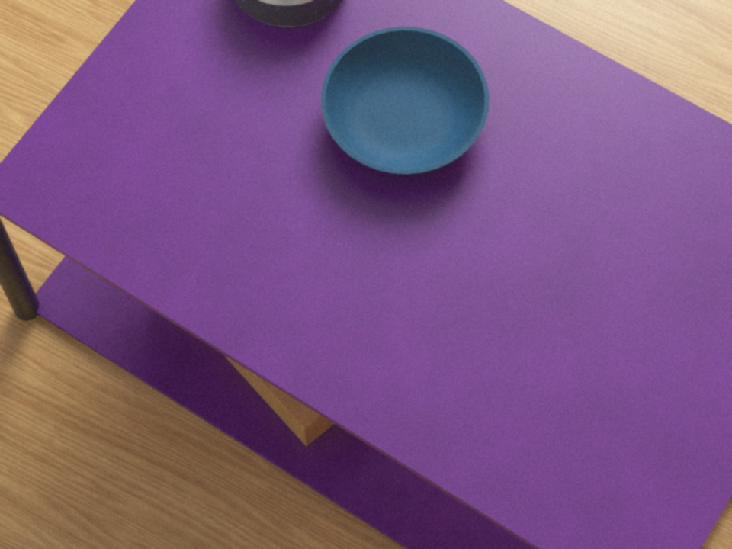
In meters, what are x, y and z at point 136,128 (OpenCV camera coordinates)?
(-0.152, -0.097, 1.179)

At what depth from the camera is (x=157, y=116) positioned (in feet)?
3.880

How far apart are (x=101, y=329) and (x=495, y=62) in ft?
1.175

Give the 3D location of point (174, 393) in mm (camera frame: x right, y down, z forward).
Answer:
(-139, 87, 1298)

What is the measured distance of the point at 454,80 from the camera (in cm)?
118.0

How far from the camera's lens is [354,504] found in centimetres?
126.2

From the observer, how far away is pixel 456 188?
115.8cm

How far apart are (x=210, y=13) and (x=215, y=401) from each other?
0.924 feet

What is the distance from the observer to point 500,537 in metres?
1.251

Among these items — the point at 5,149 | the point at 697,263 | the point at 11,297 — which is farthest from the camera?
the point at 5,149

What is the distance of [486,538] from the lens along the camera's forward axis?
1251 mm

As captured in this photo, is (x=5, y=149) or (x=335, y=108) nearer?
(x=335, y=108)

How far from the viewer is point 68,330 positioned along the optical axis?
4.327ft

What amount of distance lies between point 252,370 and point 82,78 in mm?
240

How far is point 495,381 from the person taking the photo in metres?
1.104

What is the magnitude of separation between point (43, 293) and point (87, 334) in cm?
4.8

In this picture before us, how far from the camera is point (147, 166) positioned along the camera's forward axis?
3.831ft

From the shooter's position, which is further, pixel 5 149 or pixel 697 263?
pixel 5 149

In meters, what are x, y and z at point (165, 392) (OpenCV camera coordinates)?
(-0.146, 0.086, 1.298)

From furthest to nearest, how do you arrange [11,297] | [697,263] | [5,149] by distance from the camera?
[5,149] → [11,297] → [697,263]

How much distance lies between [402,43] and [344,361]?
0.734 feet

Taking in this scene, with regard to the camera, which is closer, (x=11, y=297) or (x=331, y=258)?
(x=331, y=258)

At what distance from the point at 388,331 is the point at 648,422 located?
170 mm
